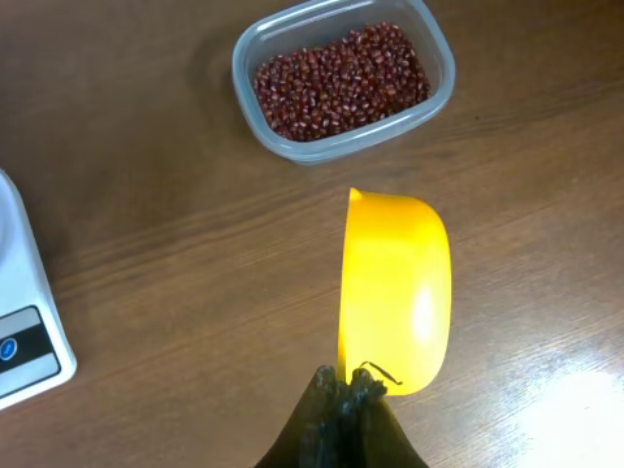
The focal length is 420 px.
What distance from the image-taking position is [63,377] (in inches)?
12.93

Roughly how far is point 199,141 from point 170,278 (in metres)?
0.122

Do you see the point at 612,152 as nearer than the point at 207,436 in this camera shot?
No

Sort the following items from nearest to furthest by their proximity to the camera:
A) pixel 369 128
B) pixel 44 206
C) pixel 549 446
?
pixel 369 128, pixel 549 446, pixel 44 206

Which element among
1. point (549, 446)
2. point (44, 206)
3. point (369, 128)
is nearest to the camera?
point (369, 128)

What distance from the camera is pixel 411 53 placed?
345 millimetres

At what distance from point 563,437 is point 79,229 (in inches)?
16.96

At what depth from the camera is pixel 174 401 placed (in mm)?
336

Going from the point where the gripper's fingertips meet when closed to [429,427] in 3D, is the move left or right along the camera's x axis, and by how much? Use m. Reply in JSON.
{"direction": "right", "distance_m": 0.085}

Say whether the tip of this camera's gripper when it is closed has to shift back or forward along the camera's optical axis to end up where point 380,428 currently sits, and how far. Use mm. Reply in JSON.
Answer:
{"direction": "back", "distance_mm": 30}

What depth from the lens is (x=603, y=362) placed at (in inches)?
13.10

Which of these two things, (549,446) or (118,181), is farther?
(118,181)

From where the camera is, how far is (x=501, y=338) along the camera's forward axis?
0.339m

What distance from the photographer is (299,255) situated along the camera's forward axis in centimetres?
35.7

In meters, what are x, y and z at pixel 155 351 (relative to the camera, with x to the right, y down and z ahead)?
(-0.123, 0.093, 0.344)

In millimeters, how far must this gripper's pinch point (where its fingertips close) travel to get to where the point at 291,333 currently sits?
255

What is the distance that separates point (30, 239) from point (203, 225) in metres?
0.131

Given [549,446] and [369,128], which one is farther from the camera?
[549,446]

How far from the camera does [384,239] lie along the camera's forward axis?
0.097 metres

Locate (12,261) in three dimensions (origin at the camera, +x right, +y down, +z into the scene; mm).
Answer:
(-226, 21, 338)

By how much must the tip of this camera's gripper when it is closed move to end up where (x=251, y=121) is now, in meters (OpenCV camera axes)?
(-0.050, -0.115, 0.211)

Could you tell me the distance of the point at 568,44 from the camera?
1.302 feet

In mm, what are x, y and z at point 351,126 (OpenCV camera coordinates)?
(32, -85, 335)

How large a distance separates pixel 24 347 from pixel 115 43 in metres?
0.273

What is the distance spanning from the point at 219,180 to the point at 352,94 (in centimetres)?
13.5

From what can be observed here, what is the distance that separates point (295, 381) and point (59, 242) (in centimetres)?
22.6

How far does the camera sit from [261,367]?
0.339m
